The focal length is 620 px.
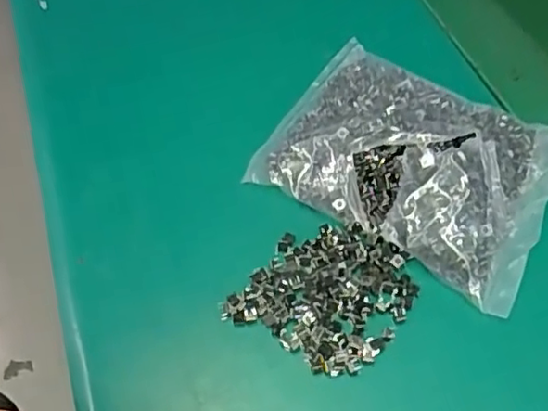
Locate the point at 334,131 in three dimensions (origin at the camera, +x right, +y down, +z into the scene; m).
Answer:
(0.037, -0.045, 0.384)

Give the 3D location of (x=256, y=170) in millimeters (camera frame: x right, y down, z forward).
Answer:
(-11, -22, 387)

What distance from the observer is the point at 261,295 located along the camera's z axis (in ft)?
1.12

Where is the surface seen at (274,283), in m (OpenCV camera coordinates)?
(0.001, 0.043, 0.343)

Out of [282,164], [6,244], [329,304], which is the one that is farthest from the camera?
[6,244]

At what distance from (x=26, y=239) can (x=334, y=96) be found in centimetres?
167.8

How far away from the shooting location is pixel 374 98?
398mm

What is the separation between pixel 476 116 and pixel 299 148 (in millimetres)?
109

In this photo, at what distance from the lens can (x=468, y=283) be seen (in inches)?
13.38

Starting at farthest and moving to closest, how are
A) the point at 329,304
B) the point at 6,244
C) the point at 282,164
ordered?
1. the point at 6,244
2. the point at 282,164
3. the point at 329,304

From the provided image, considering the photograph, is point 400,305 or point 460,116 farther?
point 460,116

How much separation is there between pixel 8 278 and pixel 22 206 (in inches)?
10.22

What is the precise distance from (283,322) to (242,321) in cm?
2.2

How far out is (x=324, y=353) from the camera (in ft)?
1.05

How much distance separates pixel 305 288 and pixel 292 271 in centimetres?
1.4

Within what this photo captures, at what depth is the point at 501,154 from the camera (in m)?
0.37

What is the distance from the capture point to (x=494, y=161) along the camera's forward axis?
0.37 meters

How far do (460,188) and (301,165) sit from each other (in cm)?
9.1

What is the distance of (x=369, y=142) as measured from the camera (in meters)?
0.38

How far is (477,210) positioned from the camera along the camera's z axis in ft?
1.14

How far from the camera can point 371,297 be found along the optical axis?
339 millimetres

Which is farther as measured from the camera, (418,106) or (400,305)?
(418,106)

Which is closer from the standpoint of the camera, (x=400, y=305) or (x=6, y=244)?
(x=400, y=305)
